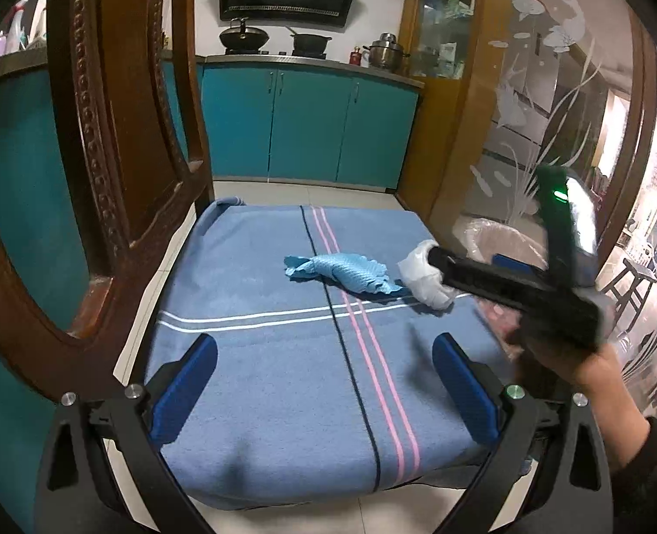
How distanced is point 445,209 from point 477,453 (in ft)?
3.887

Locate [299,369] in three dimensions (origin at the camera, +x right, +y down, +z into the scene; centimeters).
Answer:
(-2.7, 9.4, 23.2)

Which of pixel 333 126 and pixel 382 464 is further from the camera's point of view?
pixel 333 126

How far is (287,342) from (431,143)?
141.3cm

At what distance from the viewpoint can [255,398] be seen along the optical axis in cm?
20.1

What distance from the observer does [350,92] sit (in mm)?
1263

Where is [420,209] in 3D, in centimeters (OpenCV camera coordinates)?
(52.6, -32.6, 143.6)

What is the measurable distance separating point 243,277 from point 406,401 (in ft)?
0.758

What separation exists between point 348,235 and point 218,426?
0.328m

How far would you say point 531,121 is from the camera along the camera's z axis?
2.008 ft

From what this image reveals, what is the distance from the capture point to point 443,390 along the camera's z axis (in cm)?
22.5

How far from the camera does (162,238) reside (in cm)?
23.4

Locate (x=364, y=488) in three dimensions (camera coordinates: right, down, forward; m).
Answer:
(0.032, 0.190, 0.169)

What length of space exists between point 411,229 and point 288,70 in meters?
1.248

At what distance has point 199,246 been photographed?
343 mm

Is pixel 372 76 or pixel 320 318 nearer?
pixel 320 318

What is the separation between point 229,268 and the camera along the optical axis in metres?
0.325

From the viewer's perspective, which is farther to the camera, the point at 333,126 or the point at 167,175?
the point at 333,126

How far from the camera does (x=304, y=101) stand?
1.272 m

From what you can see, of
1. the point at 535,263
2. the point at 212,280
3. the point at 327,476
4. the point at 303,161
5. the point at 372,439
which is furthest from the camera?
the point at 303,161

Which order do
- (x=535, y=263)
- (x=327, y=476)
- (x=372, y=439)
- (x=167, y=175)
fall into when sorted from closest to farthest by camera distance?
(x=327, y=476) → (x=372, y=439) → (x=167, y=175) → (x=535, y=263)

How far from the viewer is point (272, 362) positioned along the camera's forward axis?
23.3 centimetres

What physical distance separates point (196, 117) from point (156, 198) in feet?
0.590
